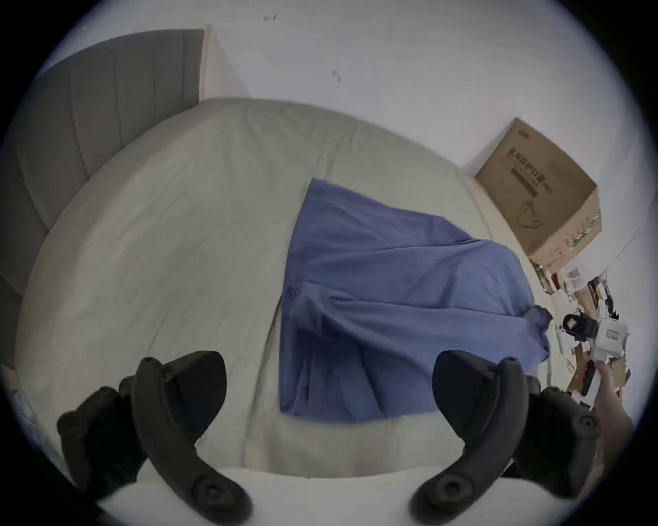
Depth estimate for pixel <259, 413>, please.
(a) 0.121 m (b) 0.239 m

a

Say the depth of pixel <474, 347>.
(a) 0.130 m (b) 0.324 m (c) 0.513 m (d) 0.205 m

d

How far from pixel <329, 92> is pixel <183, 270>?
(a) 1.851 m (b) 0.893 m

b

